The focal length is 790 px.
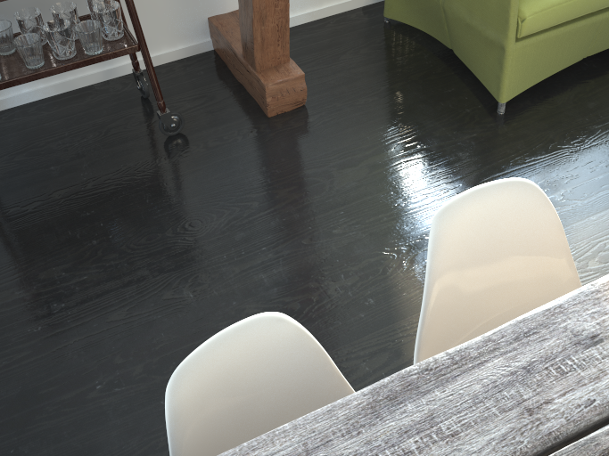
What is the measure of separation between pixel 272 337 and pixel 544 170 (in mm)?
1754

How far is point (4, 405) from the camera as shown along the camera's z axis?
2230 mm

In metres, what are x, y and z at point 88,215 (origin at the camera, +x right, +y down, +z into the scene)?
(-0.75, -0.05, 2.79)

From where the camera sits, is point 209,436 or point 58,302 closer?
point 209,436

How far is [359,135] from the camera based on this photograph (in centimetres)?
302

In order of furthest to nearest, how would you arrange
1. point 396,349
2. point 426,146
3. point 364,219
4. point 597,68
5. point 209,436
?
point 597,68, point 426,146, point 364,219, point 396,349, point 209,436

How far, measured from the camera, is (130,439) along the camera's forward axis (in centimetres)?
212

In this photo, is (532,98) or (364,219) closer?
(364,219)

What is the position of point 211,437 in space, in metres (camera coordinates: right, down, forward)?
(-0.15, 0.35, 1.34)

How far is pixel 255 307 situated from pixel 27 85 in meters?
1.56

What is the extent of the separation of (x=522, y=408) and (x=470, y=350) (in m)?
0.13

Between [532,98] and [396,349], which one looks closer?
[396,349]

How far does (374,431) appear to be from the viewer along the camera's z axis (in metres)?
1.19

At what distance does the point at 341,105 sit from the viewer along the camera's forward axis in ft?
10.4

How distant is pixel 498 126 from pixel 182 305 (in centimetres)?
140

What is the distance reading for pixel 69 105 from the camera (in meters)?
3.30

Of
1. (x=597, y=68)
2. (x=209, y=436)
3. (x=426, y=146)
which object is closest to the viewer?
(x=209, y=436)

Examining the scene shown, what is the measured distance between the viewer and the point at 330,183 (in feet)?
9.27

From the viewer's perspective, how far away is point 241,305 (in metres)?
2.43

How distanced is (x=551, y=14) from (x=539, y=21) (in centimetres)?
6

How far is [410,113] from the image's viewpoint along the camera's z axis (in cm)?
311

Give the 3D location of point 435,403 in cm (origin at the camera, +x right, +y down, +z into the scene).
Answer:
(20, 27, 122)

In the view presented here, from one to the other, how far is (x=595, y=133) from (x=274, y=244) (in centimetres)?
131
